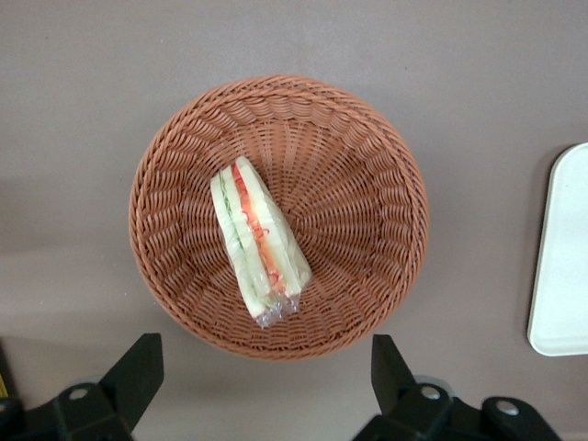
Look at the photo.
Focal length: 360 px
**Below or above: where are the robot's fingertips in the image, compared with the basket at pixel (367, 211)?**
below

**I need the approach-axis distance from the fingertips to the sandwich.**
15.2 cm

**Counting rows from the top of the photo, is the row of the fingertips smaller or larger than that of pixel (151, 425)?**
smaller

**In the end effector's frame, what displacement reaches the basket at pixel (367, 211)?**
9.0 cm to the right / 3.0 cm up / 22.7 cm forward

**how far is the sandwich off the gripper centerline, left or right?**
2.0 cm to the left

